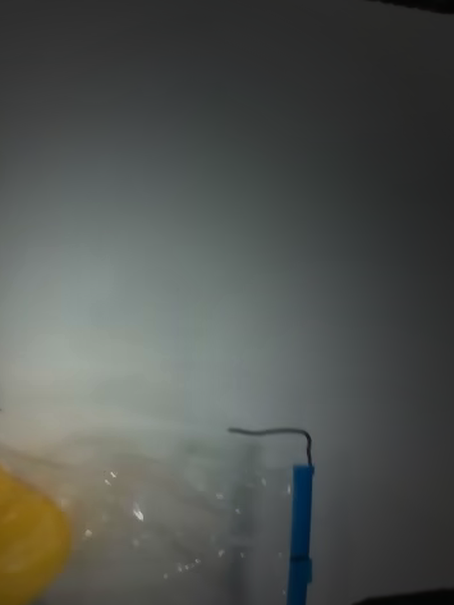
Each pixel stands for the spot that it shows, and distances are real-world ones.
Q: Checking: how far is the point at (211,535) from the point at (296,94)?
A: 26.1 centimeters
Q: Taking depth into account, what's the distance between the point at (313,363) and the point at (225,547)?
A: 13.0 centimeters
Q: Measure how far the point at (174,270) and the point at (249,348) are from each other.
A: 6.3 centimeters
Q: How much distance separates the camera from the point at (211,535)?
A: 39.3 centimeters
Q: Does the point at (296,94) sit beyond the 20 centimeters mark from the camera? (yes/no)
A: yes
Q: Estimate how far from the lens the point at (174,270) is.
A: 37.2 centimeters
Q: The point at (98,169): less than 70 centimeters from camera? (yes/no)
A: yes
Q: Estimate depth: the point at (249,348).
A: 36.9 centimeters
